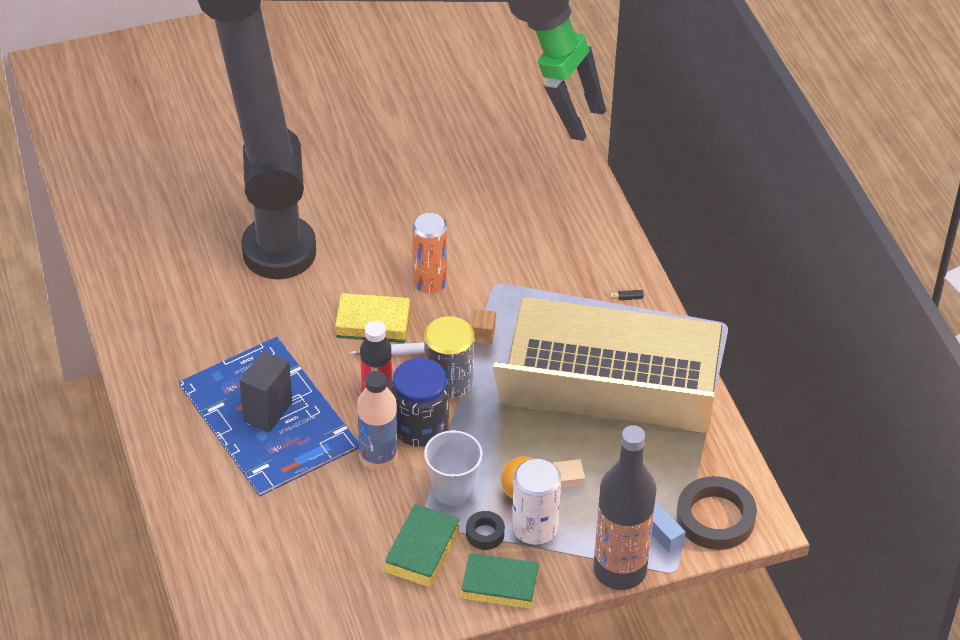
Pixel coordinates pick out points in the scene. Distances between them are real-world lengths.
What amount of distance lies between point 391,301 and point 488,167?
0.359m

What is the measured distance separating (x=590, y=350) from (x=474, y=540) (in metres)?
0.401

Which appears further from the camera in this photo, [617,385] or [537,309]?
[537,309]

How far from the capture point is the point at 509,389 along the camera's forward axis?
3.344 m

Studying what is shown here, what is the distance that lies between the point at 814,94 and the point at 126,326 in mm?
2164

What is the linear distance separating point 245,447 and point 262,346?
0.196 metres

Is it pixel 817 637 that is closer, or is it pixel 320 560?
pixel 320 560

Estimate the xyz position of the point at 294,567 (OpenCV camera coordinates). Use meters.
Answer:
(-0.261, 0.349, 3.232)

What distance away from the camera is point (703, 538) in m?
3.247

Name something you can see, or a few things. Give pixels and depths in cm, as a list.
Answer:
- sponge (500, 580): 319.2 cm
- block (667, 530): 324.2 cm

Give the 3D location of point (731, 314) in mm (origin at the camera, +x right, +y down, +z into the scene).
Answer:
(456, -10, 4157)

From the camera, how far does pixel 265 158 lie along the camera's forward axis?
3428 mm

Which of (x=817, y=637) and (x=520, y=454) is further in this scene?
(x=817, y=637)

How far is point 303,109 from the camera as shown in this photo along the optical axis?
3.855 meters

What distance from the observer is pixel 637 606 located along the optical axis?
4.247 meters

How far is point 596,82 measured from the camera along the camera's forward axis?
3463mm

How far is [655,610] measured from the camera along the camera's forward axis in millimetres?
4242

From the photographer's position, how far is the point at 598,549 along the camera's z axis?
3.177m
